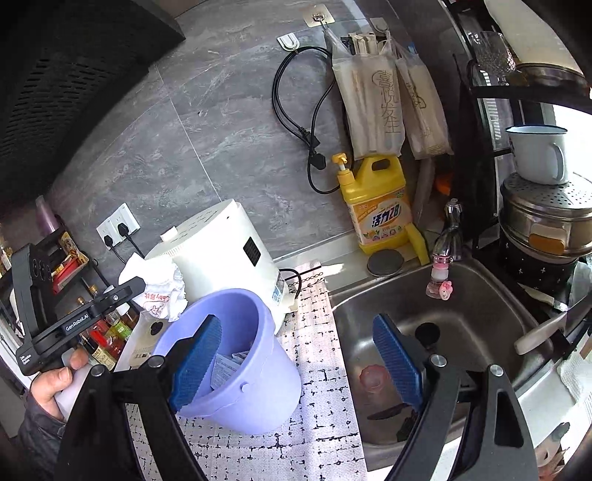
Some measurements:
Which is the more distant of the bench at column 318, row 437 and the surface at column 365, row 310?
a. the bench at column 318, row 437
b. the surface at column 365, row 310
Answer: b
Which is the more distant of the surface at column 172, row 246 and the surface at column 427, row 382?
a. the surface at column 427, row 382
b. the surface at column 172, row 246
Answer: b
Which is the more distant of the steel sink at column 481, row 311 and the surface at column 158, row 282?
a. the surface at column 158, row 282
b. the steel sink at column 481, row 311
Answer: b
How far off is the surface at column 179, row 246 from whoever took this picture?
a. 2732 millimetres
b. 311 millimetres
c. 1324 millimetres
d. 642 millimetres
Answer: b
Estimate how far from the lens the surface at column 393, row 90 is.
a. 321 millimetres
b. 522 millimetres
Answer: a
The surface at column 244, row 294 — depth?
a. 299 millimetres
b. 179 millimetres
Answer: a
